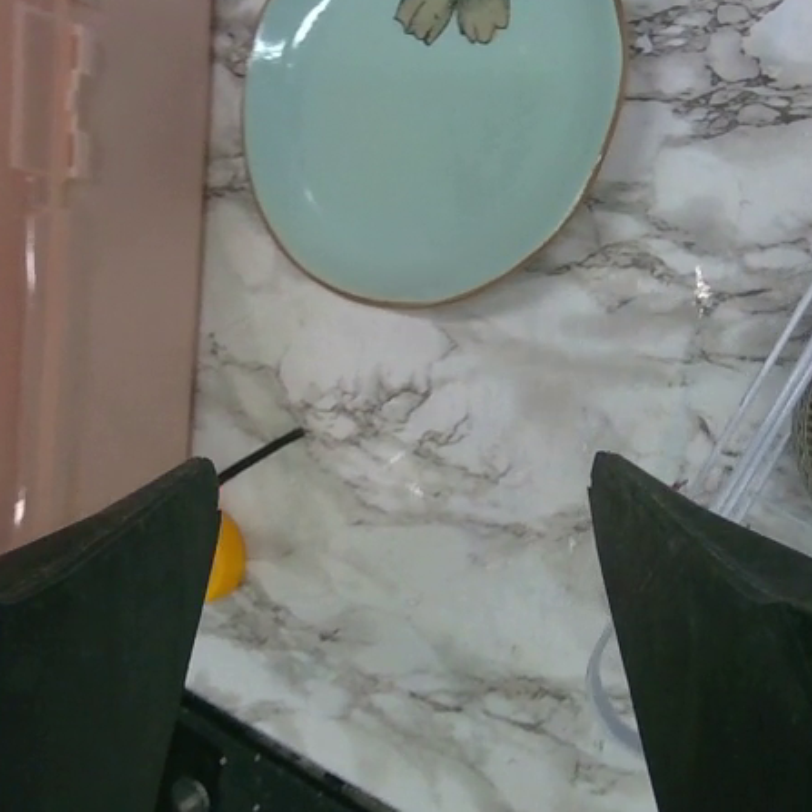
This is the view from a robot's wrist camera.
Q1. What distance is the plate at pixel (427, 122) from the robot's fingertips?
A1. Close to 9.9 inches.

